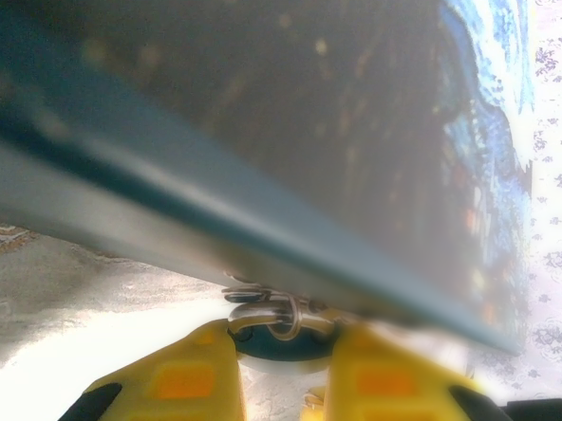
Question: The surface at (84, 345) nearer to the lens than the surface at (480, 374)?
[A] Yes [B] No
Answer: A

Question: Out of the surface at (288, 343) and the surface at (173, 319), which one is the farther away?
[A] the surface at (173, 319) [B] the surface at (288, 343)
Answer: A

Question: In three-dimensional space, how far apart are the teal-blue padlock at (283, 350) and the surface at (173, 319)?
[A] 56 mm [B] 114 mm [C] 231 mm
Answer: A

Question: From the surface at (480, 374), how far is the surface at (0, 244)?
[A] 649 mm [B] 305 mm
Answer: A

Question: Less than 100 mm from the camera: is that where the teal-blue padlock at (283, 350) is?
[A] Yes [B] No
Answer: A

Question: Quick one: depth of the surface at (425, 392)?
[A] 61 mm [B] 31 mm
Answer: A

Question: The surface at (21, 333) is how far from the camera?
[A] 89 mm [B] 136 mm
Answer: A

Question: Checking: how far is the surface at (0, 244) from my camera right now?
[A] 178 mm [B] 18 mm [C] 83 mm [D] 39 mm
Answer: C

